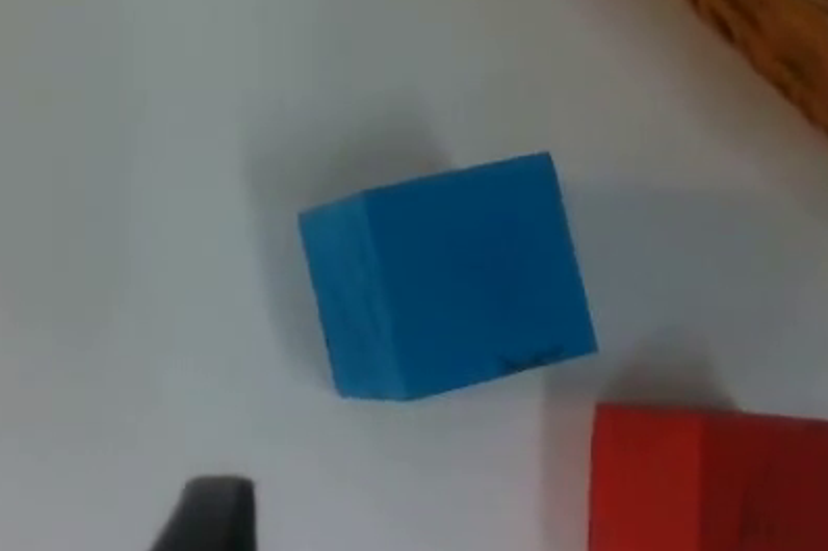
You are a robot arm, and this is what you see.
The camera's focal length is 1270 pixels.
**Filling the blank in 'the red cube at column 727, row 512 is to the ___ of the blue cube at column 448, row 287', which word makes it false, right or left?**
Left.

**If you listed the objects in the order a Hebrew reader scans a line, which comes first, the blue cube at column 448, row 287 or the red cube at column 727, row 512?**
The red cube.

